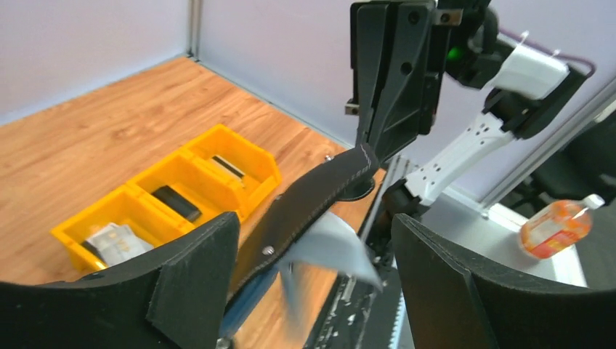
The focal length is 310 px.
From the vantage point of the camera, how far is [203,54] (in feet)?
3.358

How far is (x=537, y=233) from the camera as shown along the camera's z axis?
2.651 ft

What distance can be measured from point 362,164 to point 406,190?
1.478ft

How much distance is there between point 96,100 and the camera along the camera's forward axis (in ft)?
2.367

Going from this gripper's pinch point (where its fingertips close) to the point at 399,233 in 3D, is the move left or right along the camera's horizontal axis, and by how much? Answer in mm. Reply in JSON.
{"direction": "right", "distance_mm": 37}

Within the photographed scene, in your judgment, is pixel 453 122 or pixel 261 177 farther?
pixel 453 122

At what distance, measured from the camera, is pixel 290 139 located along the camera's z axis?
2.778 ft

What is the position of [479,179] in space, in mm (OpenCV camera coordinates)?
(469, 4, 883)

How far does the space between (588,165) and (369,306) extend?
2286 millimetres

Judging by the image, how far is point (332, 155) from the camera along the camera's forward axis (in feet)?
2.808

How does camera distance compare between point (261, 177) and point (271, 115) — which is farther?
point (271, 115)

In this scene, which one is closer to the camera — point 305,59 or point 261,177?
point 261,177

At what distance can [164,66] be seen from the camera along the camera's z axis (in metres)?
0.891

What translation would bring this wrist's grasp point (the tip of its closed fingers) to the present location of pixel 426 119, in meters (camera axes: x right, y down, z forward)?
(0.091, -0.065, 0.103)

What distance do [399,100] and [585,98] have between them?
2.339 feet

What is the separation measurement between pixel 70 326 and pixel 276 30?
36.98 inches

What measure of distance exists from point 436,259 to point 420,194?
52.7 cm

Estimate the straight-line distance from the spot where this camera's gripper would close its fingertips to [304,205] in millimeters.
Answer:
27

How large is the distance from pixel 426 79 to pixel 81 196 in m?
0.603

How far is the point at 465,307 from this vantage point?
0.075 meters

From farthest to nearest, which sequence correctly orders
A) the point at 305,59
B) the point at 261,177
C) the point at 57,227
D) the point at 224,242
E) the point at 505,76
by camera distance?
1. the point at 305,59
2. the point at 261,177
3. the point at 57,227
4. the point at 505,76
5. the point at 224,242

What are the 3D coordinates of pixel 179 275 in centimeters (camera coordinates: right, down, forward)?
(-3.9, 2.8, 8.9)

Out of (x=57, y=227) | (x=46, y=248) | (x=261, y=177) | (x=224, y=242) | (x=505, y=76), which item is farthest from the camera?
(x=261, y=177)

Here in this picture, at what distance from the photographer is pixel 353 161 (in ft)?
0.654

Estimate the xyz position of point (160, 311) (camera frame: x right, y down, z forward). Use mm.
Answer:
(-39, 34, 79)

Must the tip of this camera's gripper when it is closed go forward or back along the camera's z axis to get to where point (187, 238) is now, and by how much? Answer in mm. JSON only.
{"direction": "back", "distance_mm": 47}

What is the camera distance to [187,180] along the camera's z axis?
0.621 meters
